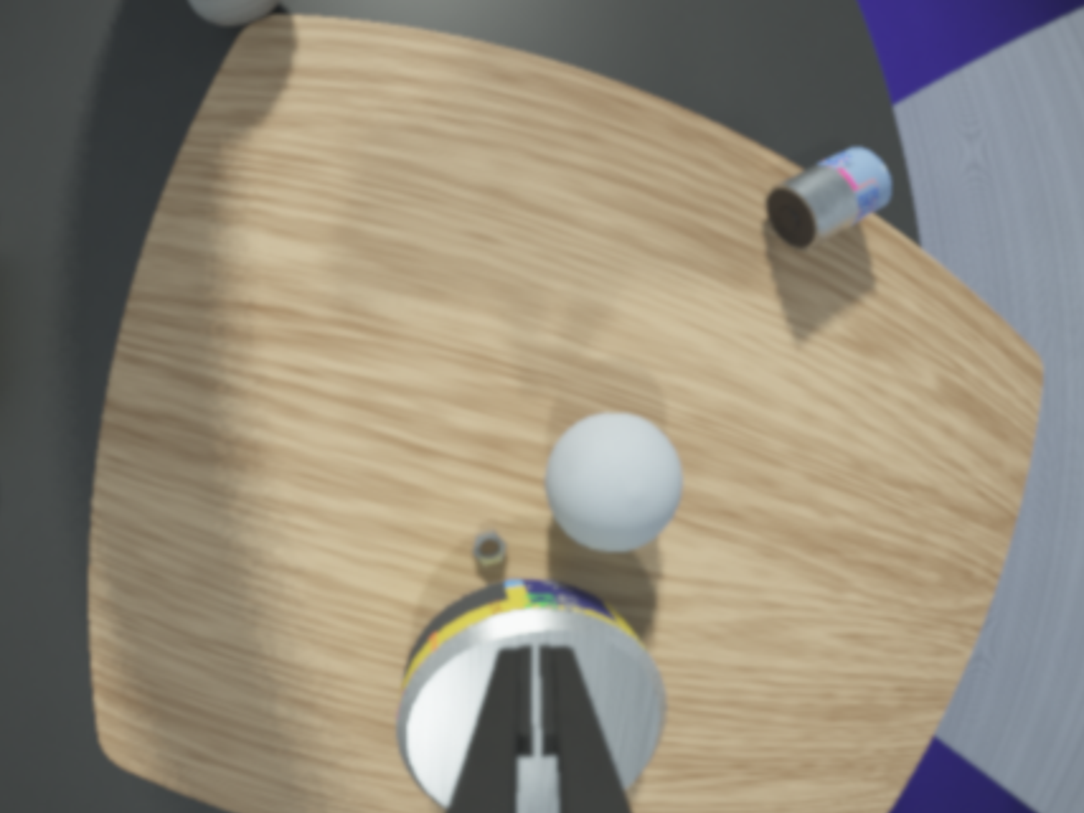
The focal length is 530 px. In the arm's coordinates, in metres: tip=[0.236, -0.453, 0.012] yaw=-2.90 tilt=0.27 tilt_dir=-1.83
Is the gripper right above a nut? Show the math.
Nut: pixel (488, 557)
Spot straight below the gripper: (503, 551)
Gap right in the image ≈ -0.005 m
Gap up in the image ≈ -0.002 m
Image right, in the arm's axes = (cos(yaw), sin(yaw)) = (cos(-2.90), sin(-2.90)) = (-0.971, -0.239)
Image up, in the arm's axes = (-sin(yaw), cos(yaw)) = (0.239, -0.971)
Move = gap right * image right + gap up * image up = -0.005 * (-0.971, -0.239) + (-0.002) * (0.239, -0.971) = (0.004, 0.003) m
Goal = tip + move = (0.236, -0.453) + (0.004, 0.003) = (0.240, -0.450) m
Length of the move = sqrt(0.004^2 + 0.003^2) = 0.005 m
Lined up (within 0.02 m)? 0.005 < 0.02, so yes
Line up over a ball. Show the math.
Ball: pixel (613, 481)
Spot straight below the gripper: (503, 551)
Gap right in the image ≈ 0.026 m
Gap up in the image ≈ 0.027 m
Image right, in the arm's axes = (cos(yaw), sin(yaw)) = (cos(-2.90), sin(-2.90)) = (-0.971, -0.239)
Image up, in the arm's axes = (-sin(yaw), cos(yaw)) = (0.239, -0.971)
Move = gap right * image right + gap up * image up = 0.026 * (-0.971, -0.239) + 0.027 * (0.239, -0.971) = (-0.019, -0.032) m
Goal = tip + move = (0.236, -0.453) + (-0.019, -0.032) = (0.217, -0.485) m
Length of the move = sqrt((-0.019)^2 + (-0.032)^2) = 0.037 m
Lined up before the move (within 0.02 m)? 0.037 >= 0.02, so no
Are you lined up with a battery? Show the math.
Battery: pixel (826, 199)
Spot straight below the gripper: (503, 551)
Gap right in the image ≈ 0.110 m
Gap up in the image ≈ 0.117 m
Image right, in the arm's axes = (cos(yaw), sin(yaw)) = (cos(-2.90), sin(-2.90)) = (-0.971, -0.239)
Image up, in the arm's axes = (-sin(yaw), cos(yaw)) = (0.239, -0.971)
Move = gap right * image right + gap up * image up = 0.110 * (-0.971, -0.239) + 0.117 * (0.239, -0.971) = (-0.079, -0.140) m
Goal = tip + move = (0.236, -0.453) + (-0.079, -0.140) = (0.157, -0.593) m
Length of the move = sqrt((-0.079)^2 + (-0.140)^2) = 0.161 m
Lined up (within 0.02 m)? 0.161 >= 0.02, so no
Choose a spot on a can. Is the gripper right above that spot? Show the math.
Can: pixel (465, 664)
Spot straight below the gripper: (503, 551)
Gap right in the image ≈ -0.014 m
Gap up in the image ≈ -0.022 m
Image right, in the arm's axes = (cos(yaw), sin(yaw)) = (cos(-2.90), sin(-2.90)) = (-0.971, -0.239)
Image up, in the arm's axes = (-sin(yaw), cos(yaw)) = (0.239, -0.971)
Move = gap right * image right + gap up * image up = -0.014 * (-0.971, -0.239) + (-0.022) * (0.239, -0.971) = (0.008, 0.025) m
Goal = tip + move = (0.236, -0.453) + (0.008, 0.025) = (0.244, -0.428) m
Length of the move = sqrt(0.008^2 + 0.025^2) = 0.026 m
Lined up (within 0.02 m)? 0.026 >= 0.02, so no
